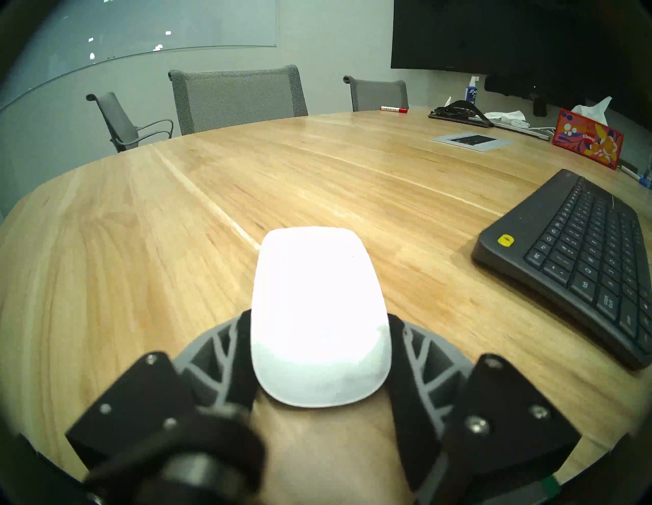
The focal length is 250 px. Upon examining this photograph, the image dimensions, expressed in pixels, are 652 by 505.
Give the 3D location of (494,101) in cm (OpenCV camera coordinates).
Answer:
(86.3, -76.0, 109.7)

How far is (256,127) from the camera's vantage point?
630mm

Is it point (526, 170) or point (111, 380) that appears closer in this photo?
point (111, 380)

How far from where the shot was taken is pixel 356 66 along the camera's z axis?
165.7cm

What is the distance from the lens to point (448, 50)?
1062mm

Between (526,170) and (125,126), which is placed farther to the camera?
(125,126)

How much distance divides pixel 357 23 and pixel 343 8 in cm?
19.5

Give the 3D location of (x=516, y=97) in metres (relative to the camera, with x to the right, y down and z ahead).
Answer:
(0.930, -0.739, 0.999)

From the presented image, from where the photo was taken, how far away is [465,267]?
15.6 centimetres

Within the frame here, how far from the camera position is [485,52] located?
939 mm

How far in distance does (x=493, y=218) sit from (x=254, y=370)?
0.755ft

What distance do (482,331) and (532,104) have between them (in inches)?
56.44

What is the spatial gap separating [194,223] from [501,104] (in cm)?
150.2

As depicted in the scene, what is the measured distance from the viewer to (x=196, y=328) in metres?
0.118

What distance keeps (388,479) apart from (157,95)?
2571 mm

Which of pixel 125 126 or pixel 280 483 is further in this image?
pixel 125 126

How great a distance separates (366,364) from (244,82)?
930 millimetres

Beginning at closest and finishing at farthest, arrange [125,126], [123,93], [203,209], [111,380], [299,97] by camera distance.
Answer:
[111,380] < [203,209] < [299,97] < [125,126] < [123,93]

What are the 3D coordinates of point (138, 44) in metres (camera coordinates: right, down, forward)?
(-1.446, -1.607, 1.457)

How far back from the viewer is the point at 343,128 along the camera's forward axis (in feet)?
1.931

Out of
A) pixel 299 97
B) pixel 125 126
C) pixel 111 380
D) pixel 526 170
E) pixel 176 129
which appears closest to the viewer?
pixel 111 380

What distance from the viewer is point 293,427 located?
83 mm

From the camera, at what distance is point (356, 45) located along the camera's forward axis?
5.185ft
